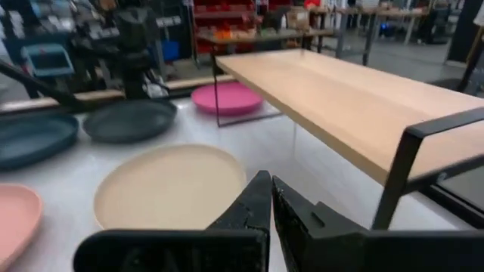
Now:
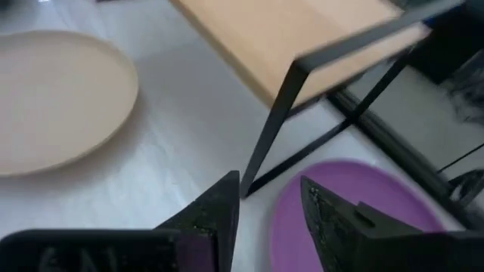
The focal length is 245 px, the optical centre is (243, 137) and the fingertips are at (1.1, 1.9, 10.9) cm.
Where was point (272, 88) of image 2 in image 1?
[384, 164]
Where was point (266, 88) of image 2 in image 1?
[378, 165]
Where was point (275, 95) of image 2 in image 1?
[389, 168]
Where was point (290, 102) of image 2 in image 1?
[406, 173]
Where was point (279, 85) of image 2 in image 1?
[391, 160]
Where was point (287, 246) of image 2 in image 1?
out of view
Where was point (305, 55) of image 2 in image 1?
[414, 124]
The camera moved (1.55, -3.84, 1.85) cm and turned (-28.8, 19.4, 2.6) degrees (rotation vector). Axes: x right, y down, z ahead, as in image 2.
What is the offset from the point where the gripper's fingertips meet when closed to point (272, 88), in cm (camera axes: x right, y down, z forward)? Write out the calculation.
Same point in image 1: (384, 164)
Lens distortion: small
Corrected for the turn = (384, 164) rotated by (28.8, -19.4, -2.6) degrees = (292, 34)
Parallax in y = 34 − 88 = -54 px
Pixels from centre = 34 − 137 = -103 px
Depth = (focal length × move down − pixels from centre × move ahead) ÷ parallax = (245 × (-3.84) − (-103) × 1.85) ÷ (-54) = (-940.8 − (-190.55)) ÷ (-54) = -750.25 ÷ (-54) = 13.9 cm
Right of the camera = (x − centre x) × depth ÷ focal length = (272 − 243) × 13.9 ÷ 245 = 1.6 cm
Down from the camera = (y − centre y) × depth ÷ focal length = (88 − 137) × 13.9 ÷ 245 = -2.8 cm
From the fingertips = (right, down, depth) − fingertips = (1.6, -2.8, 13.9) − (1.1, 1.9, 10.9) = (0.5, -4.7, 3.0) cm
Would the fingertips close on that exact spot? no
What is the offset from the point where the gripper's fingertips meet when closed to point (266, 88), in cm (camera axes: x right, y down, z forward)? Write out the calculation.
Same point in image 1: (378, 165)
Lens distortion: small
Corrected for the turn = (378, 165) rotated by (28.8, -19.4, -2.6) degrees = (287, 35)
Parallax in y = 35 − 88 = -53 px
Pixels from centre = 35 − 137 = -102 px
Depth = (focal length × move down − pixels from centre × move ahead) ÷ parallax = (245 × (-3.84) − (-102) × 1.85) ÷ (-53) = (-940.8 − (-188.7)) ÷ (-53) = -752.1 ÷ (-53) = 14.2 cm
Right of the camera = (x − centre x) × depth ÷ focal length = (266 − 243) × 14.2 ÷ 245 = 1.3 cm
Down from the camera = (y − centre y) × depth ÷ focal length = (88 − 137) × 14.2 ÷ 245 = -2.8 cm
From the fingertips = (right, down, depth) − fingertips = (1.3, -2.8, 14.2) − (1.1, 1.9, 10.9) = (0.2, -4.7, 3.3) cm
Would the fingertips close on that exact spot? no
